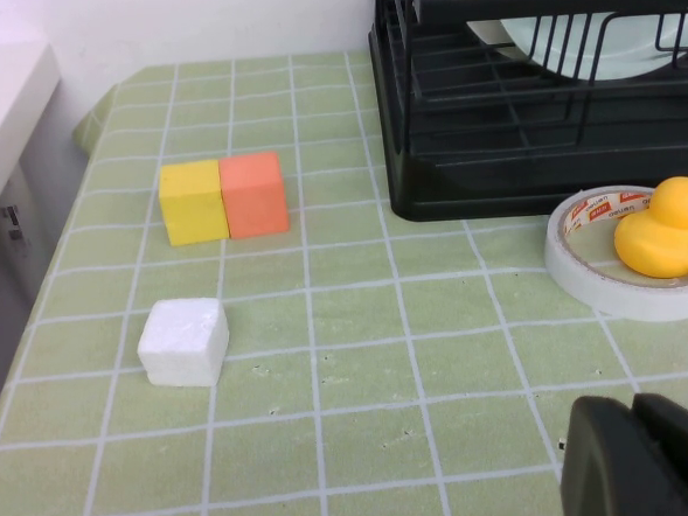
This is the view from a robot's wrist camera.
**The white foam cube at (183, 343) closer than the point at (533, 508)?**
No

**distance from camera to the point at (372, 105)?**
Approx. 58.8 cm

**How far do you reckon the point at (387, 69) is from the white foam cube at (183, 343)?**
Approx. 31.5 cm

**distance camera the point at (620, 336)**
Approx. 35.9 cm

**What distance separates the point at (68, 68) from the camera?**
Approx. 68.1 cm

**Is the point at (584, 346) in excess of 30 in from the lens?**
No

